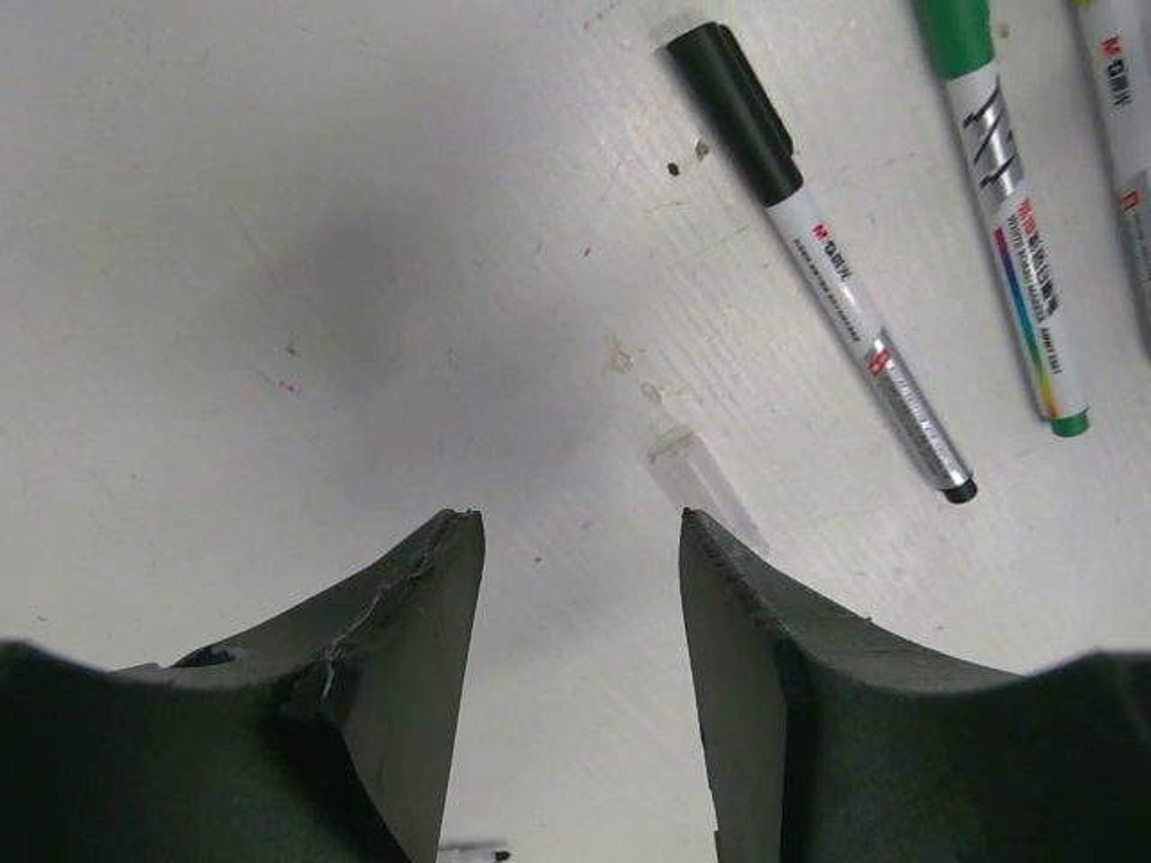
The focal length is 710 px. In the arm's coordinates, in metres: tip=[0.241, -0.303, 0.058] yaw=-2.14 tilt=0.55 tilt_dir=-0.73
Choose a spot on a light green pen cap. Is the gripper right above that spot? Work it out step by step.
Light green pen cap: at (957, 26)
Where the gripper would land: (563, 453)
Error right in the image ≈ 0.084 m
Error up in the image ≈ 0.100 m
Image right, in the arm's axes = (cos(yaw), sin(yaw)) = (cos(-2.14), sin(-2.14)) = (-0.539, -0.842)
Image up, in the arm's axes = (-sin(yaw), cos(yaw)) = (0.842, -0.539)
Move = error right × image right + error up × image up = 0.084 × (-0.539, -0.842) + 0.100 × (0.842, -0.539) = (0.039, -0.125) m
Target = tip + move = (0.241, -0.303) + (0.039, -0.125) = (0.280, -0.428) m
Length of the move = √(0.039² + (-0.125)²) = 0.131 m
Lined up (within 0.02 m)? 0.131 ≥ 0.02, so no
